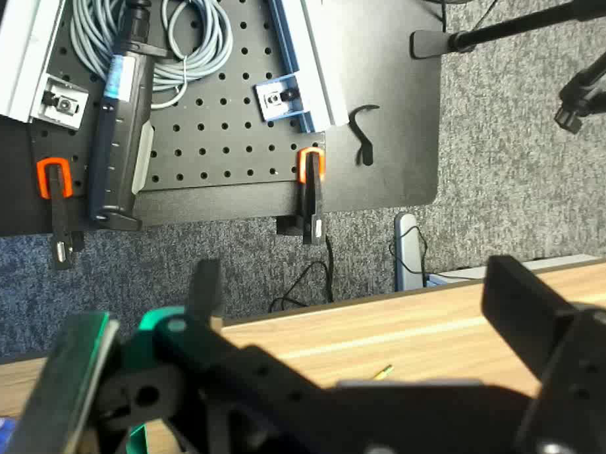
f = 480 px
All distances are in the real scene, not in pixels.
How far do you reckon the spot at pixel 410,385 is from the spot at pixel 284,257?
Answer: 131.1 cm.
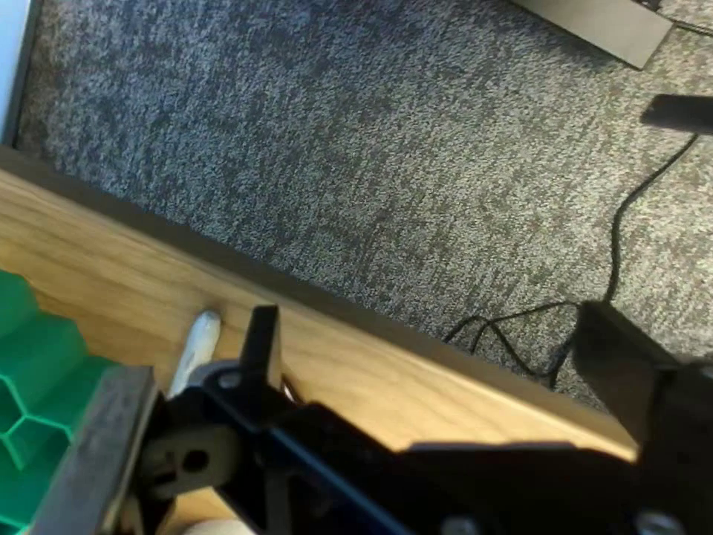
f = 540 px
How far do you reckon the spot at pixel 187,419 is from the spot at pixel 680,412?
Answer: 9.3 cm.
